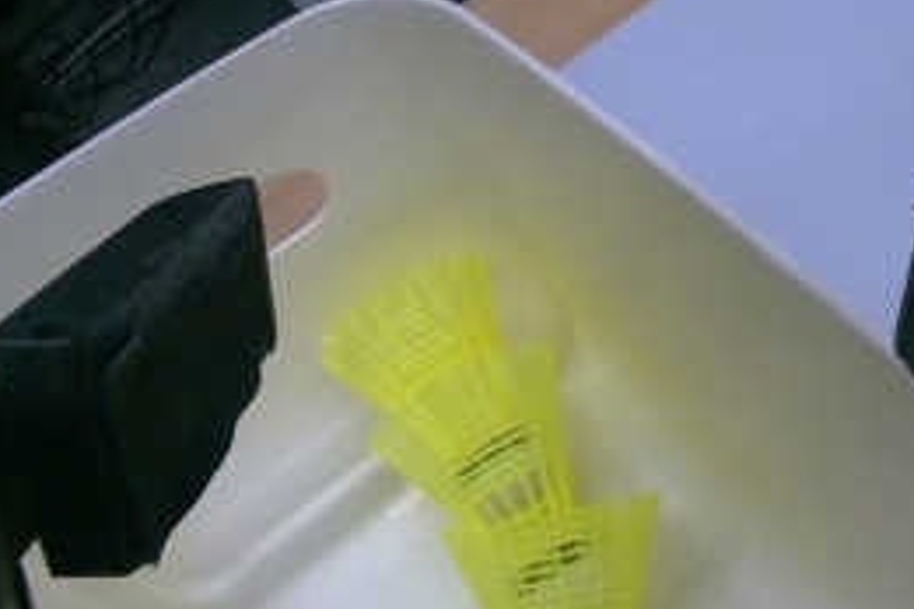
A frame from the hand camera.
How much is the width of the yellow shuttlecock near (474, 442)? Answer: 5.5 centimetres
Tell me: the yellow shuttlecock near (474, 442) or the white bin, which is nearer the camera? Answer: The white bin
